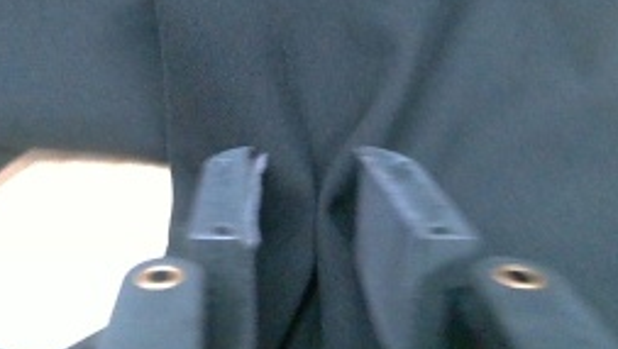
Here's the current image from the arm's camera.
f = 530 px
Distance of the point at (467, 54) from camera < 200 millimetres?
Yes.
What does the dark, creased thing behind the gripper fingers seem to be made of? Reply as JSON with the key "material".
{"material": "fabric"}
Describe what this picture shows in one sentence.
A blurry close-up shows two grey gripper fingers over dark, creased fabric, with a bright white area at the left.
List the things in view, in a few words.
Gripper fingers, dark fabric, bright white patch
